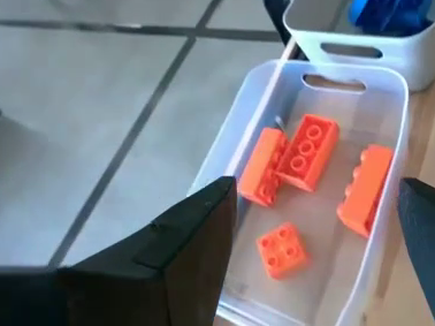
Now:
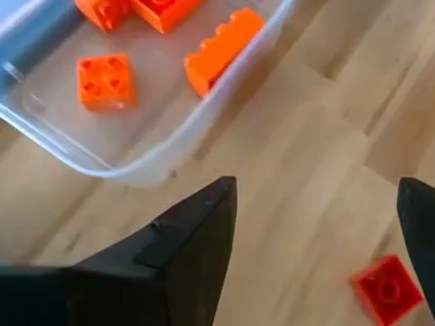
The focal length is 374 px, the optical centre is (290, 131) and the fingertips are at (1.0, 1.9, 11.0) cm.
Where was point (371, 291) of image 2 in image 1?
out of view
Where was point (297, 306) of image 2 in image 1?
out of view
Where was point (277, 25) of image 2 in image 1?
[404, 146]
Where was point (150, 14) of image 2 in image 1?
[296, 181]
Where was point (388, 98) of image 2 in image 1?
out of view
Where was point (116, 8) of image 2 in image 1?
[271, 186]
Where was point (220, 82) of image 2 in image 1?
[375, 221]
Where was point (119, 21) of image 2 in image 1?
[275, 193]
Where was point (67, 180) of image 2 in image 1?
out of view
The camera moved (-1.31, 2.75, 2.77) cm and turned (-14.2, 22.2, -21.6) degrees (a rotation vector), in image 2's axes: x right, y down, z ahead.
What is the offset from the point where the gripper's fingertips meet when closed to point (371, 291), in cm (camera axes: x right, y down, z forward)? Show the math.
Same point in image 1: out of view, so can't triangulate
Depth ≈ 23.4 cm
Right of the camera = (x − centre x) × depth / focal length = (371 − 290) × 23.4 / 374 = 5.1 cm
Down from the camera = (y − centre y) × depth / focal length = (291 − 131) × 23.4 / 374 = 10.0 cm
Offset = (right, down, depth) − fingertips = (5.1, 10.0, 23.4) − (1.0, 1.9, 11.0) = (4.1, 8.1, 12.4) cm
Between the fingers? no
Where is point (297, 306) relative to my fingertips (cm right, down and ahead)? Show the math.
Same point in image 1: out of view, so can't triangulate
Depth ≈ 23.6 cm
Right of the camera = (x − centre x) × depth / focal length = (297 − 290) × 23.6 / 374 = 0.4 cm
Down from the camera = (y − centre y) × depth / focal length = (306 − 131) × 23.6 / 374 = 11.0 cm
Offset = (right, down, depth) − fingertips = (0.4, 11.0, 23.6) − (1.0, 1.9, 11.0) = (-0.6, 9.1, 12.6) cm
Between the fingers? no
